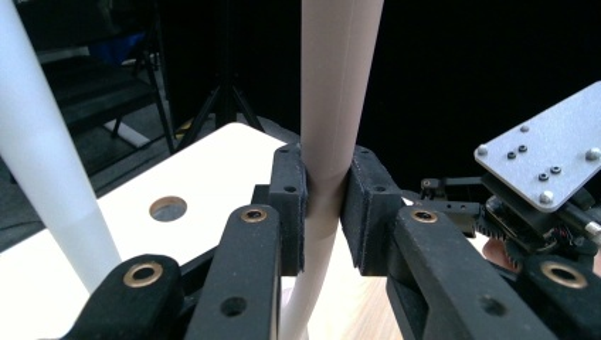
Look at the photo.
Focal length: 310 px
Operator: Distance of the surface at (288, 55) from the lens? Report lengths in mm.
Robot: Around 1393 millimeters
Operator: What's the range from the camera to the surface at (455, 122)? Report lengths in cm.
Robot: Around 115.5 centimeters
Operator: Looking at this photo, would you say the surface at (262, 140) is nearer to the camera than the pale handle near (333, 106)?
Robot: No
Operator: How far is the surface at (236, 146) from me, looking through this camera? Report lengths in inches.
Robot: Around 22.3 inches
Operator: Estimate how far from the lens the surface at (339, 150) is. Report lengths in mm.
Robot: Around 88 millimeters
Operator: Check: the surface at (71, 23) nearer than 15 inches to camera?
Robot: No
